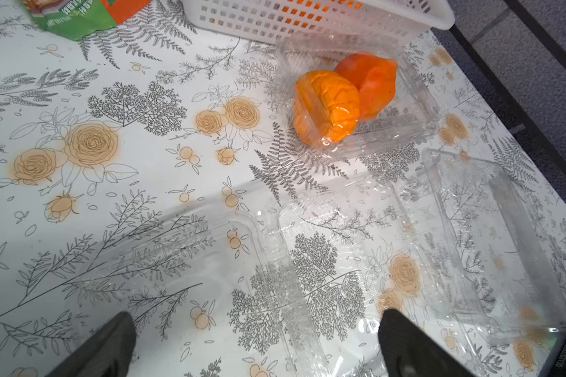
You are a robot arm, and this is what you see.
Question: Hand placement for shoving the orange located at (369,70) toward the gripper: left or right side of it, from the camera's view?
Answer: Right

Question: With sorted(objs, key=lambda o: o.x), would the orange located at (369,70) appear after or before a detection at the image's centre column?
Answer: After

